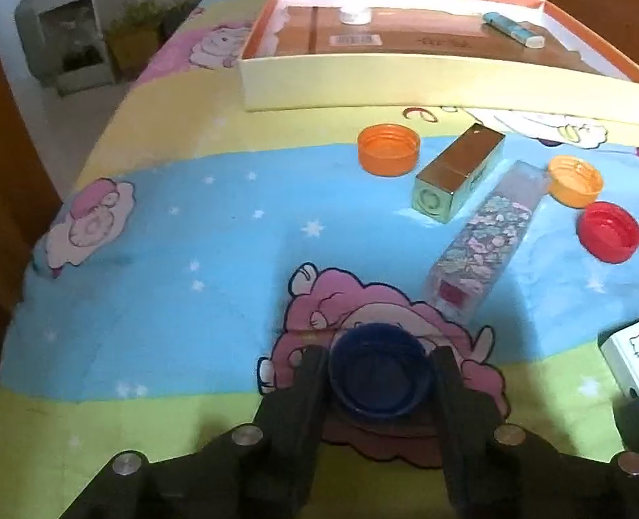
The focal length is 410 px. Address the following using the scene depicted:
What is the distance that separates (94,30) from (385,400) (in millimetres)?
1952

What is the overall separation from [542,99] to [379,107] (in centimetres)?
10.9

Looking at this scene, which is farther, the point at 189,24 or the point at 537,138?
the point at 189,24

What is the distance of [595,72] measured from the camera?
0.27m

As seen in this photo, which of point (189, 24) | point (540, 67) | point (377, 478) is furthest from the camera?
point (189, 24)

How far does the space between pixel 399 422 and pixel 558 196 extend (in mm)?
134

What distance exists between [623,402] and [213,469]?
5.22 inches

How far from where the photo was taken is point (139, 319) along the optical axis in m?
0.14

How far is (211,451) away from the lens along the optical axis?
75 mm

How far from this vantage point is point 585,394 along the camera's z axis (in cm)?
11.3

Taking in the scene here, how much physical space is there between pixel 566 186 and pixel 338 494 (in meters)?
0.17

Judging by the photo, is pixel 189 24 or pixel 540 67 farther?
pixel 189 24

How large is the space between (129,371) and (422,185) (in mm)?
135

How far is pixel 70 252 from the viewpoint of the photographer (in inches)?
6.59

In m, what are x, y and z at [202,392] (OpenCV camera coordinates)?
(-0.039, 0.043, 0.124)

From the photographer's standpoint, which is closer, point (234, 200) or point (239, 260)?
point (239, 260)

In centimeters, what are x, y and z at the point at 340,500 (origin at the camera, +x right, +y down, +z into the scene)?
(0.4, 6.9, 10.2)

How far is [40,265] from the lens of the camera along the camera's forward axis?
6.44 inches

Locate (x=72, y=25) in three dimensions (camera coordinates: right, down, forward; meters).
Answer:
(-1.168, -1.022, 1.370)

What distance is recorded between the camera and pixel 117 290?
0.500 feet

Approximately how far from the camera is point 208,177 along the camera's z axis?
195 mm

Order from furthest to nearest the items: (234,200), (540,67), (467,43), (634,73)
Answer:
(467,43) > (634,73) > (540,67) > (234,200)

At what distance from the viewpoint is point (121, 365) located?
0.13 meters
